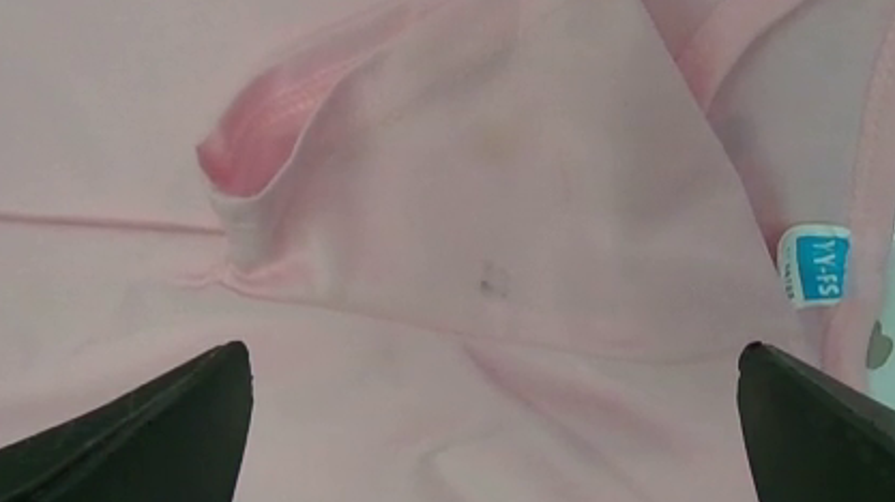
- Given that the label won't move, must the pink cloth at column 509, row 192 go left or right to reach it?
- Right.
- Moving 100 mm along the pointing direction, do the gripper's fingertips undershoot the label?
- Nope.
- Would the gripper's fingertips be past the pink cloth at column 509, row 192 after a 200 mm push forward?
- Yep.
